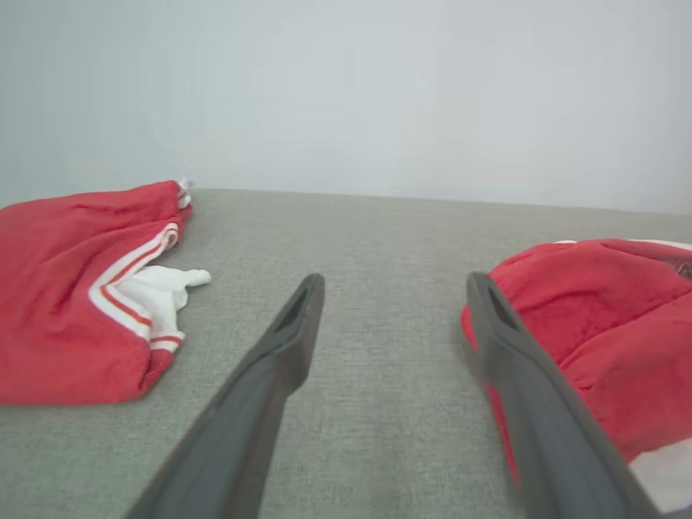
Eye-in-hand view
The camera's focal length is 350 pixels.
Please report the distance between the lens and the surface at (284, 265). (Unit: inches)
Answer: 12.3 in
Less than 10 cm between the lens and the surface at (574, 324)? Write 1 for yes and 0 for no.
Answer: 0
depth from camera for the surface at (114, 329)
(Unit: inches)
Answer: 8.8 in
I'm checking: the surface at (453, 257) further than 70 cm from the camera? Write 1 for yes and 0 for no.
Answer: 0
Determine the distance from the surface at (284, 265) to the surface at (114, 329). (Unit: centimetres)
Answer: 12.9 cm
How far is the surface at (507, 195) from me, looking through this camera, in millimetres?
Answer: 651 mm
